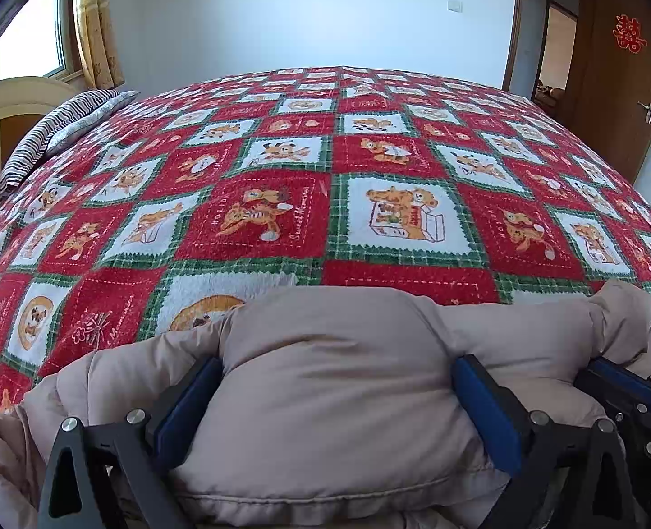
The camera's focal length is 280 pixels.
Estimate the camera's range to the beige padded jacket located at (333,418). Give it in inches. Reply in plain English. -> From the viewpoint of this photo, the beige padded jacket located at (333,418) is 2.6 inches away.
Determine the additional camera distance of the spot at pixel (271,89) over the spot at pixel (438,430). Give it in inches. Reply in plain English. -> In this image, the spot at pixel (271,89) is behind the spot at pixel (438,430) by roughly 17.2 inches.
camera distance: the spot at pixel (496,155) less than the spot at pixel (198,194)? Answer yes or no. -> no
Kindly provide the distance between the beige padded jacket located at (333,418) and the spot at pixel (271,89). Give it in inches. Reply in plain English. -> The estimated distance from the spot at pixel (271,89) to the beige padded jacket located at (333,418) is 24.3 inches.
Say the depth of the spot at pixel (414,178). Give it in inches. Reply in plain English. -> Seen from the camera, the spot at pixel (414,178) lies at a depth of 8.0 inches.
